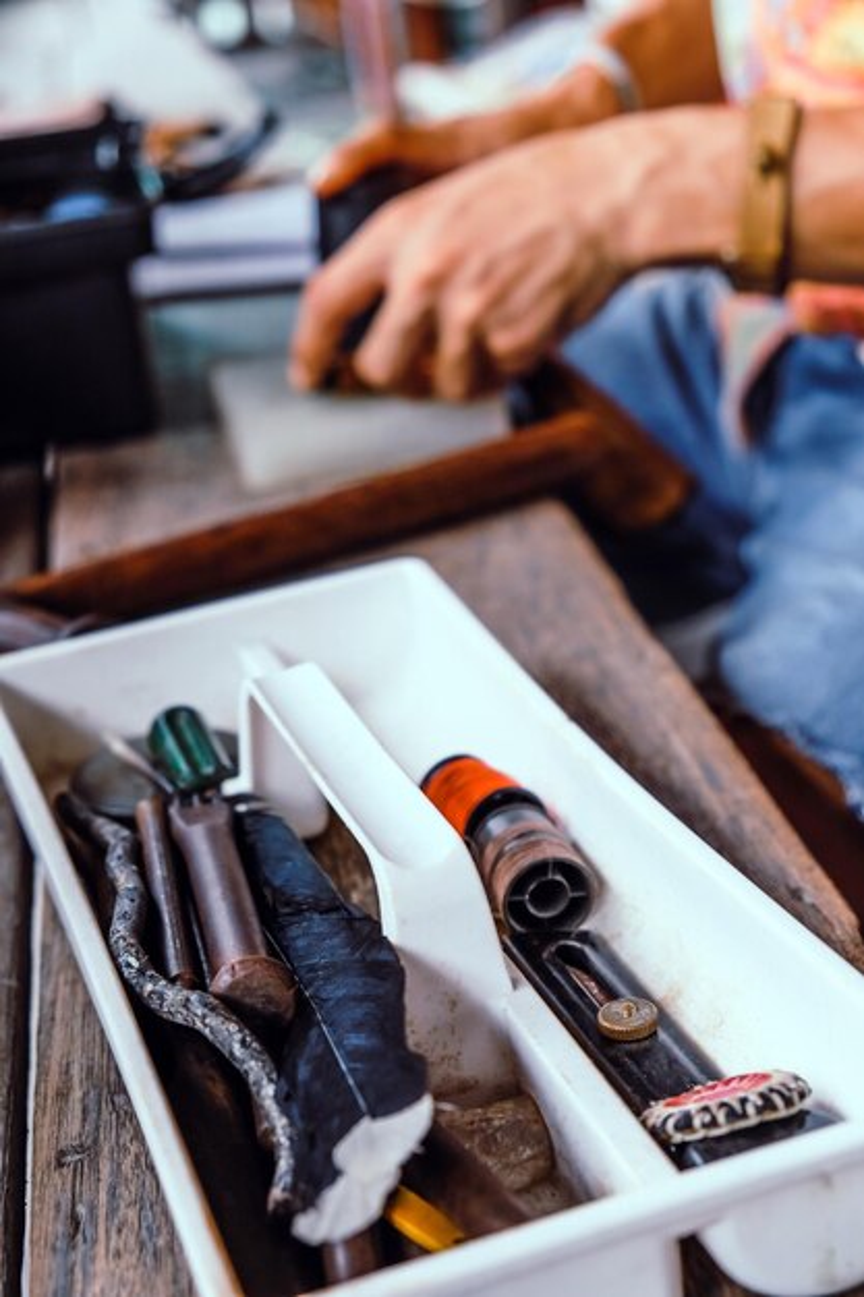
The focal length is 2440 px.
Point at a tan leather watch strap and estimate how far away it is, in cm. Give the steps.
Position in the image: (765, 197)
Edges: (757, 291), (775, 98)
Span in pixels = √((775 - 757)² + (291 - 98)²) = 194 px
Actual span ≈ 7.3 cm
Distance from the camera = focal length × actual span / span in pixels = 2440 × 7.3 / 194 = 91.8 cm
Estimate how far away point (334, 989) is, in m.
0.587
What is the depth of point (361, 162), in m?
1.011
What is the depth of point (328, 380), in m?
1.016
